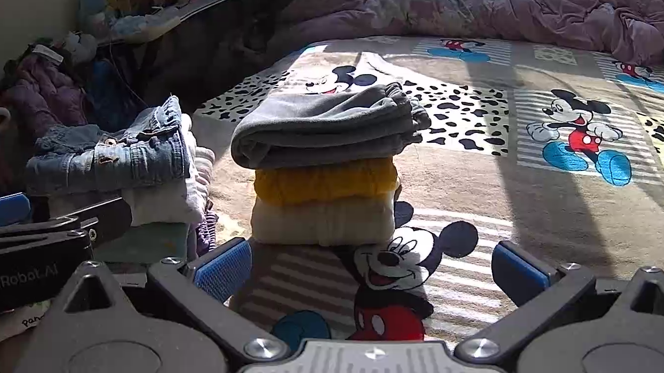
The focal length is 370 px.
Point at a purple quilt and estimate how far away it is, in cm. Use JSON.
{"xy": [622, 13], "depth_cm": 101.7}
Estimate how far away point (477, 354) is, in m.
0.055
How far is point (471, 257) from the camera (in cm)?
45.6
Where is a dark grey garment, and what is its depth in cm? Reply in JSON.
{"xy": [292, 129], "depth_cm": 41.6}
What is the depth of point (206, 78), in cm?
165.4
